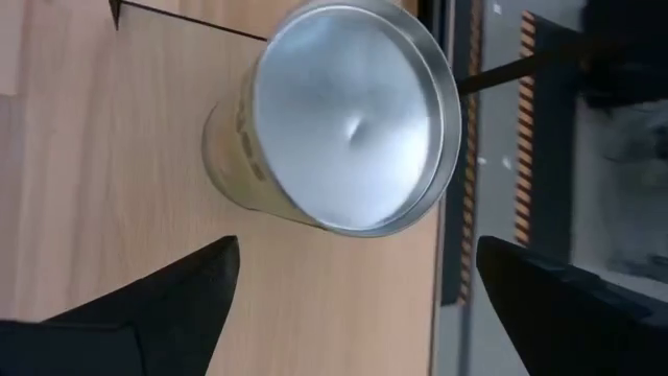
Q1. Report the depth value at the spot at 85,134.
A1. The spot at 85,134 sits about 18.1 cm away.

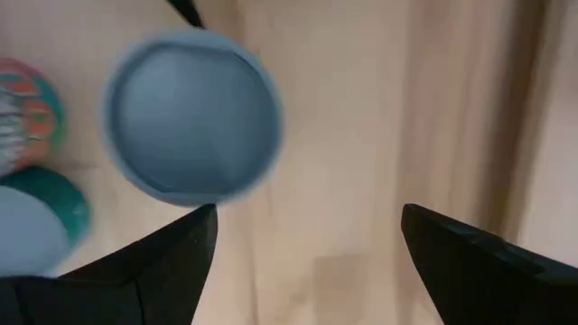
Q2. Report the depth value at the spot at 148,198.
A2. The spot at 148,198 sits about 19.2 cm away.

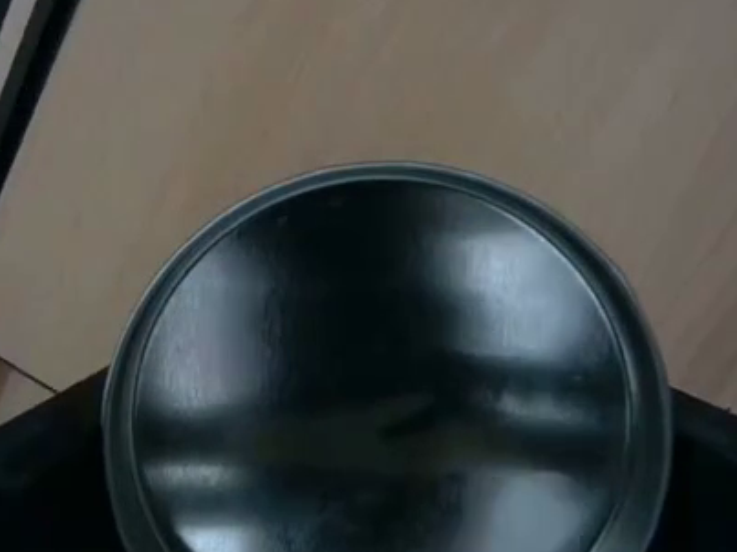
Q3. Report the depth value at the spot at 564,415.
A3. The spot at 564,415 sits about 8.5 cm away.

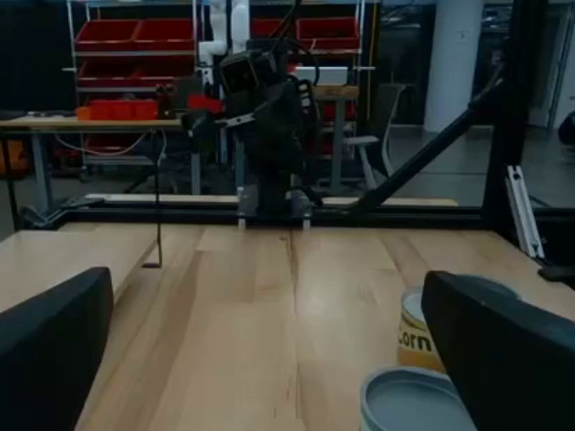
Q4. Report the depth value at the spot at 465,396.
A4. The spot at 465,396 sits about 9.7 cm away.

